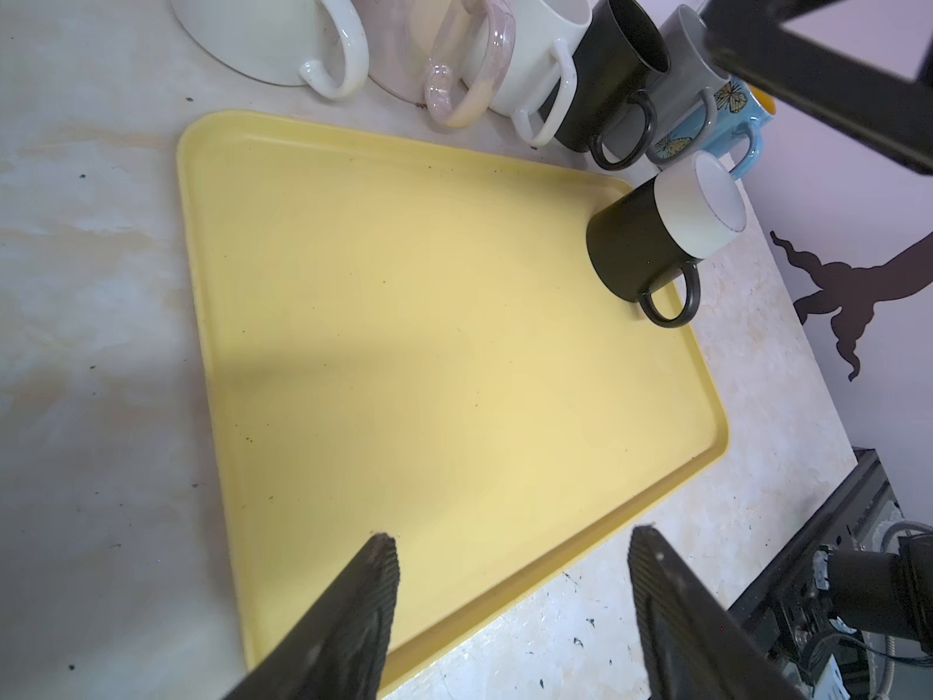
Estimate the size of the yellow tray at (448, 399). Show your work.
Actual span: about 27.6 cm
Opposite edges: (430, 144), (496, 615)
Span in pixels = sqrt((496 - 430)^2 + (615 - 144)^2) = 476 px
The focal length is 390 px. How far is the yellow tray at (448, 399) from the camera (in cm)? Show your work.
Depth = focal length * actual span / span in pixels = 390 * 27.6 / 476 = 22.6 cm
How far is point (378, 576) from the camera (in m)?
0.085
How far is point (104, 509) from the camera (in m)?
0.145
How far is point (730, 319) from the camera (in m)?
0.473
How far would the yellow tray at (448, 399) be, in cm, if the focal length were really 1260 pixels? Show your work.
Depth = focal length * actual span / span in pixels = 1260 * 27.6 / 476 = 73.1 cm
